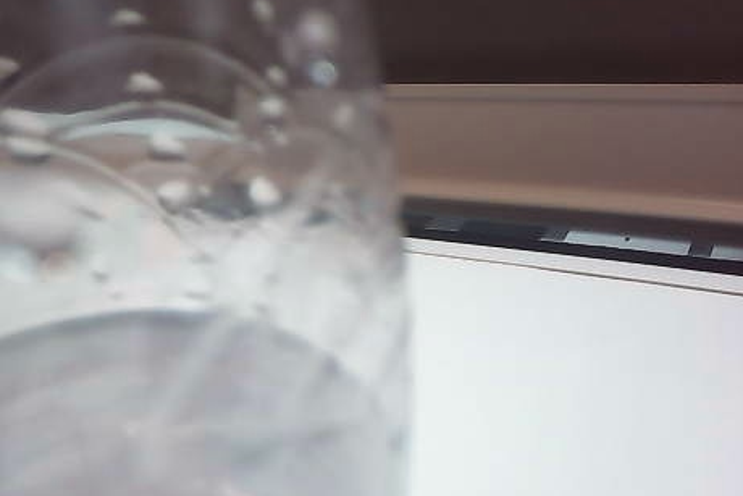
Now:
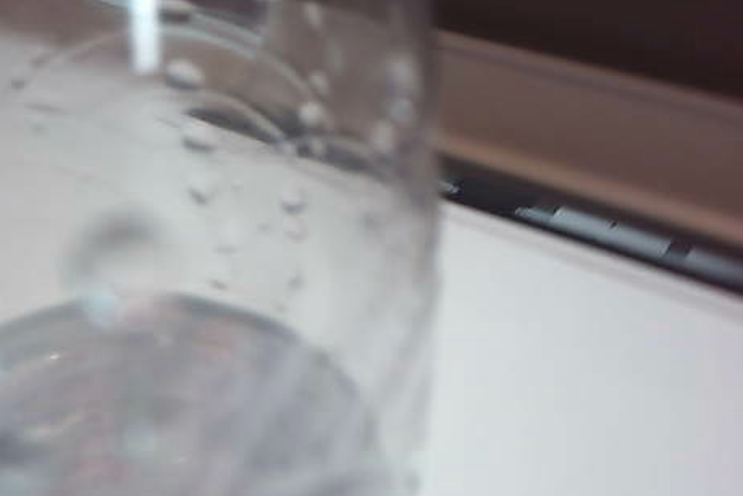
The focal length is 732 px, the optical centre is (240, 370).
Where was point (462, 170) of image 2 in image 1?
[464, 211]
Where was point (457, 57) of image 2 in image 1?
[443, 107]
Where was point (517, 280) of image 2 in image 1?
[525, 302]
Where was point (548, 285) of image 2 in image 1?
[558, 302]
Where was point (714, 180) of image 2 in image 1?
[728, 173]
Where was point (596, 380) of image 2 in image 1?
[613, 387]
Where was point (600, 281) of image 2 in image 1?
[614, 291]
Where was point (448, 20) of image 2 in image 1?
[428, 75]
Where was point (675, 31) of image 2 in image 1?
[654, 38]
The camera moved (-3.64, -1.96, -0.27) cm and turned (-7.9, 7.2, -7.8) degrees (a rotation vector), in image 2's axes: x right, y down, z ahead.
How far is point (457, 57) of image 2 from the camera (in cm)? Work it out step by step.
Same point in image 1: (443, 107)
Lens distortion: small
With the camera's turn undone = (443, 107) rotated by (7.9, -7.2, 7.8) degrees = (397, 22)
Shift in x = 397 - 457 = -60 px
Pixels from centre = 397 - 240 = 157 px
Depth = (focal length * move right - pixels from centre * move ahead) / shift = (732 * (-3.64) - 157 * (-0.27)) / (-60) = (-2664.48 - (-42.39)) / (-60) = -2622.09 / (-60) = 43.7 cm
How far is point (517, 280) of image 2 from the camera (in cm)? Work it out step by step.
Same point in image 1: (525, 302)
Lens distortion: small
With the camera's turn undone = (525, 302) rotated by (7.9, -7.2, 7.8) degrees = (441, 236)
Shift in x = 441 - 517 = -76 px
Pixels from centre = 441 - 240 = 201 px
Depth = (focal length * move right - pixels from centre * move ahead) / shift = (732 * (-3.64) - 201 * (-0.27)) / (-76) = (-2664.48 - (-54.27)) / (-76) = -2610.21 / (-76) = 34.3 cm
